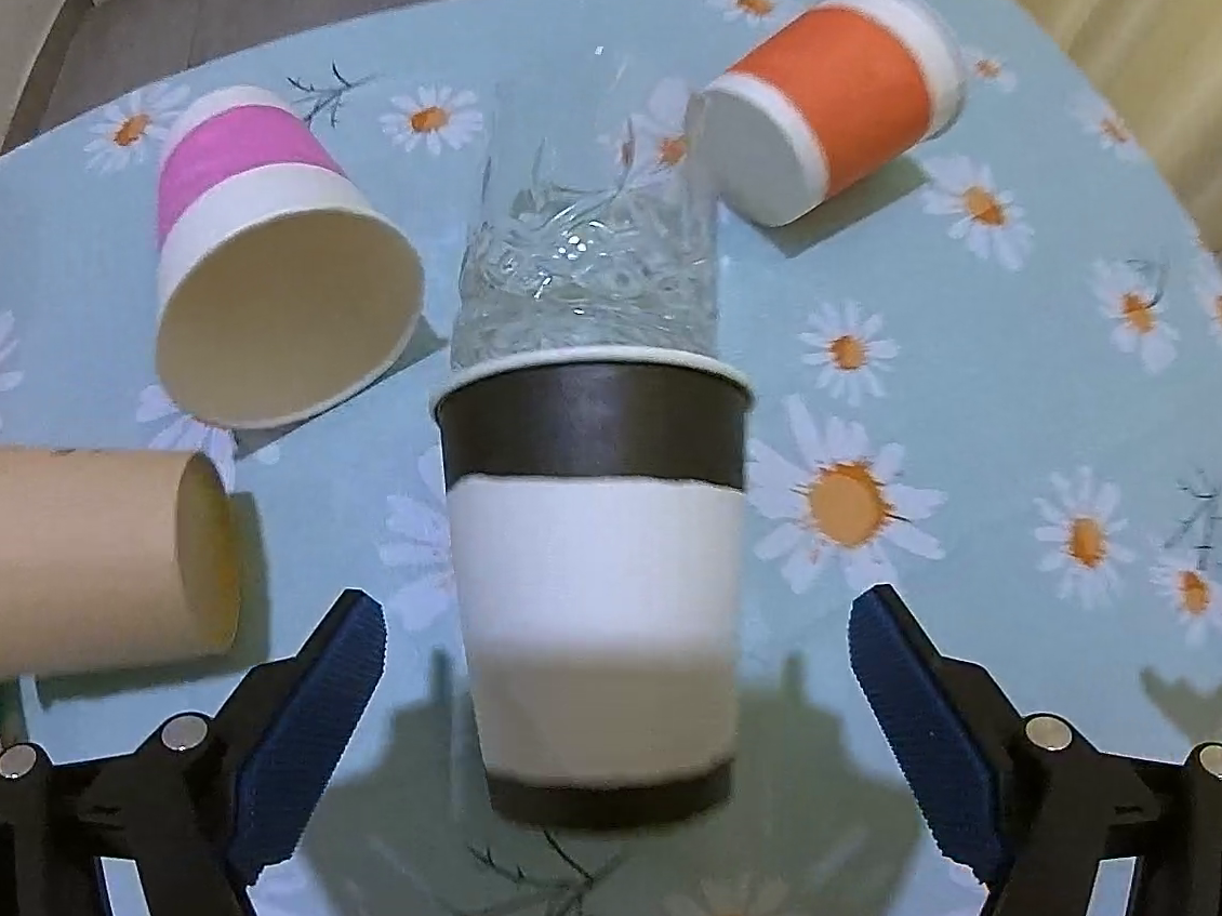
Can you tell whether the black-banded white cup at column 594, row 464 is broader than 20 millimetres? Write 1 for yes and 0 for no.
1
I want to know how far the black-banded white cup at column 594, row 464 is from the camera. (in mm)
120 millimetres
